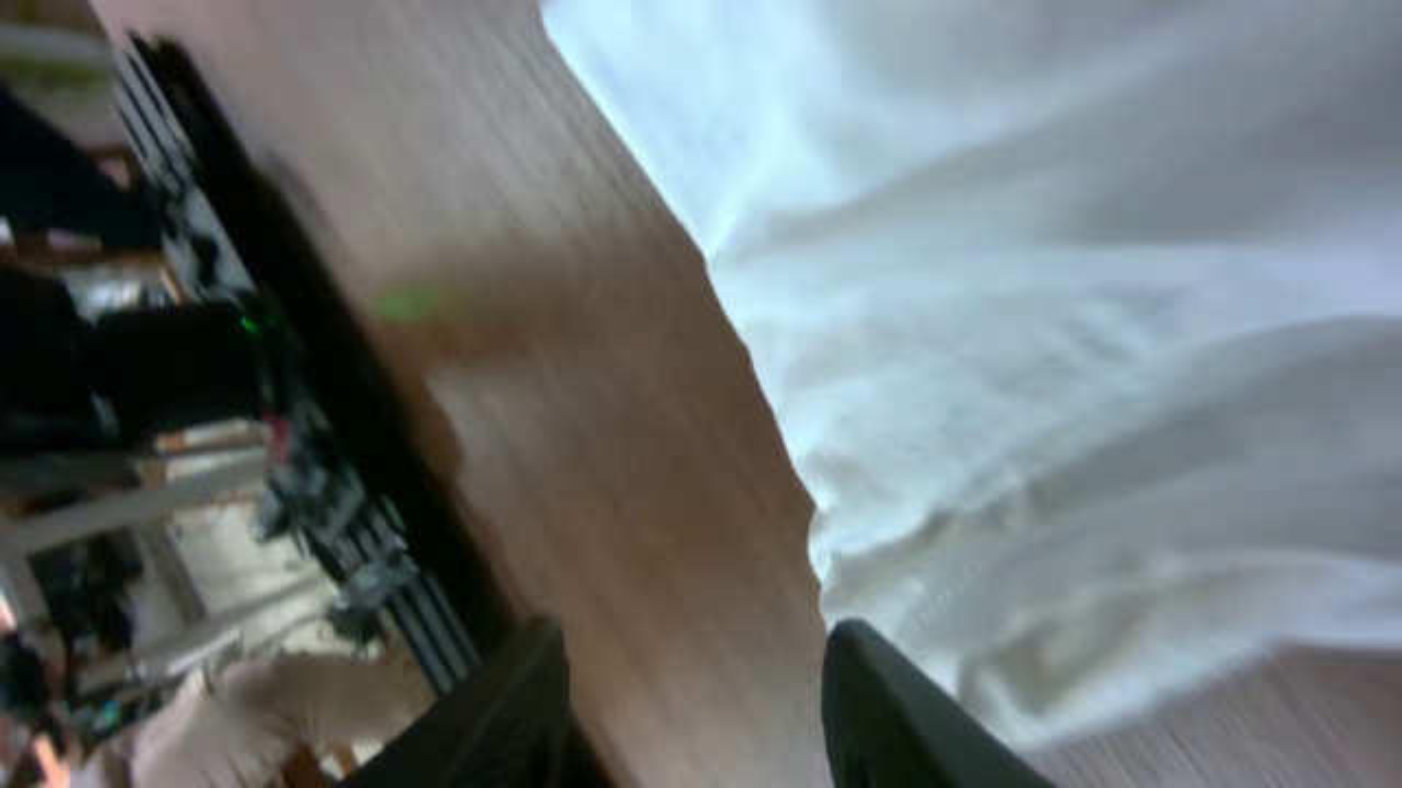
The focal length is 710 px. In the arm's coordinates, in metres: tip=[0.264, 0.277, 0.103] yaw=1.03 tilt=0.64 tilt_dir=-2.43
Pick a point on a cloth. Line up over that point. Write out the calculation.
Cloth: pixel (1039, 206)
Going straight down, the gripper lands at: (948, 440)
Gap right in the image ≈ 0.016 m
Gap up in the image ≈ 0.060 m
Image right, in the arm's axes = (cos(yaw), sin(yaw)) = (cos(1.03), sin(1.03)) = (0.515, 0.857)
Image up, in the arm's axes = (-sin(yaw), cos(yaw)) = (-0.857, 0.515)
Move = gap right * image right + gap up * image up = 0.016 * (0.515, 0.857) + 0.060 * (-0.857, 0.515) = (-0.043, 0.045) m
New position = tip + move = (0.264, 0.277) + (-0.043, 0.045) = (0.221, 0.322) m
Distance to move = sqrt((-0.043)^2 + 0.045^2) = 0.062 m
Lined up to begin with (within 0.02 m)? 0.062 >= 0.02, so no
